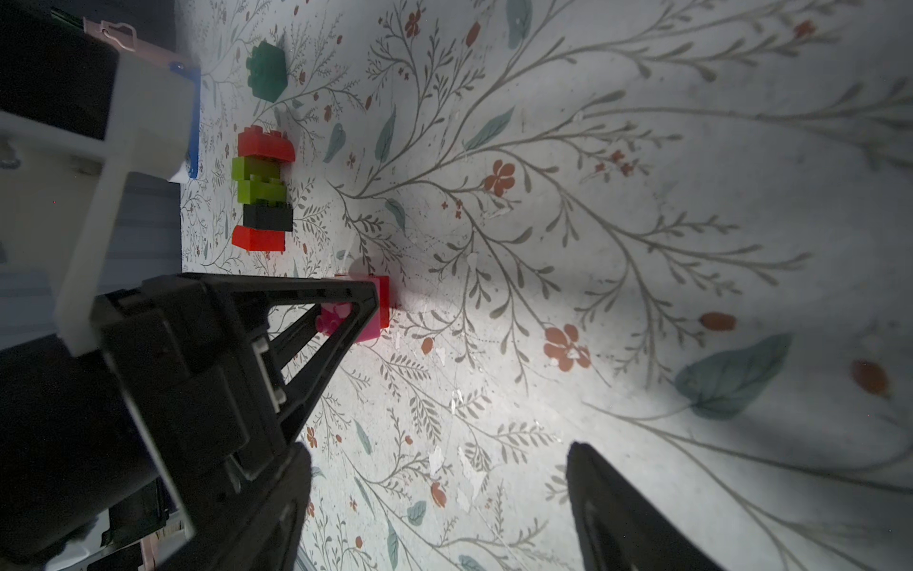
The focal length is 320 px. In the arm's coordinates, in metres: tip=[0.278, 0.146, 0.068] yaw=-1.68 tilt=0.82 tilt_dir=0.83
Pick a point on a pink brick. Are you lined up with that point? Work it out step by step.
Pink brick: pixel (368, 331)
Spot straight below the gripper: (536, 401)
Error right in the image ≈ -0.095 m
Error up in the image ≈ 0.021 m
Image right, in the arm's axes = (cos(yaw), sin(yaw)) = (cos(-1.68), sin(-1.68)) = (-0.109, -0.994)
Image up, in the arm's axes = (-sin(yaw), cos(yaw)) = (0.994, -0.109)
Move = error right × image right + error up × image up = -0.095 × (-0.109, -0.994) + 0.021 × (0.994, -0.109) = (0.031, 0.092) m
New position = tip + move = (0.278, 0.146) + (0.031, 0.092) = (0.309, 0.238) m
Distance to move = √(0.031² + 0.092²) = 0.097 m
Lined up (within 0.02 m)? 0.097 ≥ 0.02, so no
